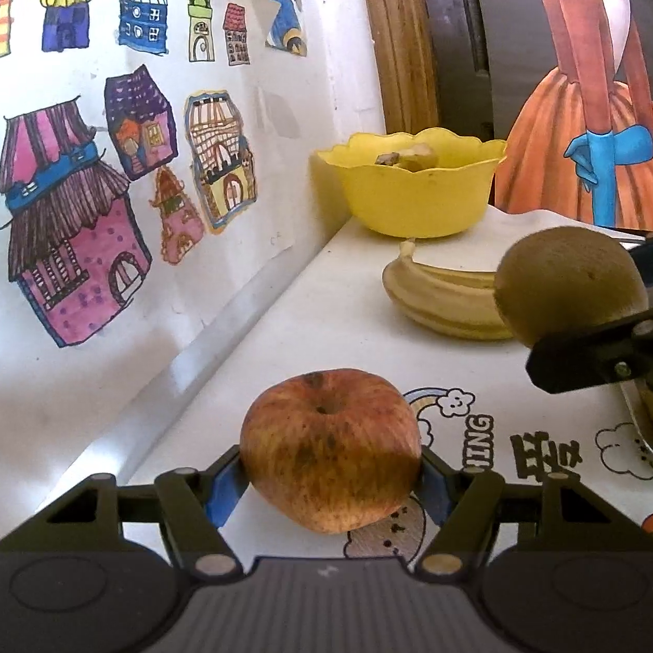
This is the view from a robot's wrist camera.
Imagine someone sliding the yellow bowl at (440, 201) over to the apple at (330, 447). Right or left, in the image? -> left
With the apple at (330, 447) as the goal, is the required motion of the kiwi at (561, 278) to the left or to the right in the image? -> left
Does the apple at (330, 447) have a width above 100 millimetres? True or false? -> False.
